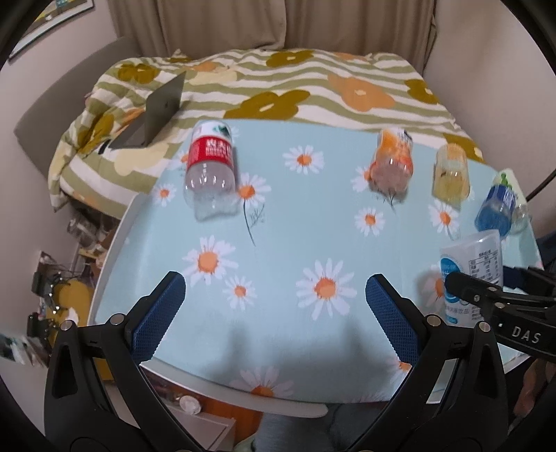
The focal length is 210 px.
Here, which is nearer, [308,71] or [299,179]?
[299,179]

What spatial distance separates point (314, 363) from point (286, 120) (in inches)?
23.85

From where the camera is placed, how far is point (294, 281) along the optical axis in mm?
212

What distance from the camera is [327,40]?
3.345 feet

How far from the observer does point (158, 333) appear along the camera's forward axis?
7.2cm

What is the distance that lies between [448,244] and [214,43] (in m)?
1.610

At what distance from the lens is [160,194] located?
280mm

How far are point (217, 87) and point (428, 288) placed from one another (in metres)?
0.983

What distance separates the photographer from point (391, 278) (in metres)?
0.204

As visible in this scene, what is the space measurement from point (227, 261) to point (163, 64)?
1.475 m

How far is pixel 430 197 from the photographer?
0.835 ft

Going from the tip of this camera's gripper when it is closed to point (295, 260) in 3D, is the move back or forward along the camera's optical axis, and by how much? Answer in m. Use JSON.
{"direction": "forward", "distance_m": 0.093}

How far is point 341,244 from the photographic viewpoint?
0.230 meters

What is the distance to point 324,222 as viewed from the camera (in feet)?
0.808

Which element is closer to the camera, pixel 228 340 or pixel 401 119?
pixel 228 340

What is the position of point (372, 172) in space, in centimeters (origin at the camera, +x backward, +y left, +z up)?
(-24.9, -12.2, 5.1)

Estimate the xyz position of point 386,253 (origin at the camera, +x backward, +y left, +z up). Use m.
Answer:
(-0.220, -0.128, -0.047)

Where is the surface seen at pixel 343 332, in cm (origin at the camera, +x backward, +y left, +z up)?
(-18.0, -6.6, -11.9)

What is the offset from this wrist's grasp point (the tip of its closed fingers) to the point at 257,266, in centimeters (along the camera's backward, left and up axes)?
(-9.2, 1.9, -2.3)

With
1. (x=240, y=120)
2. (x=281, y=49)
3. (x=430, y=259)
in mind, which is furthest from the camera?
(x=281, y=49)

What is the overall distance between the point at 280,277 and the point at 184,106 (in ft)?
2.815

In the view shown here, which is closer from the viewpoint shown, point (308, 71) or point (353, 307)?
point (353, 307)

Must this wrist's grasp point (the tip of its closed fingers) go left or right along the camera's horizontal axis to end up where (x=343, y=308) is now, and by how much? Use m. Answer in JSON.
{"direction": "right", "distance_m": 0.069}

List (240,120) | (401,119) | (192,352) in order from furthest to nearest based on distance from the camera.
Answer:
(401,119) > (240,120) > (192,352)

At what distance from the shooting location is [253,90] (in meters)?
0.778

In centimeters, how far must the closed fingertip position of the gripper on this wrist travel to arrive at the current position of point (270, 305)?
9.1

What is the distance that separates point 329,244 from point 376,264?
0.058m
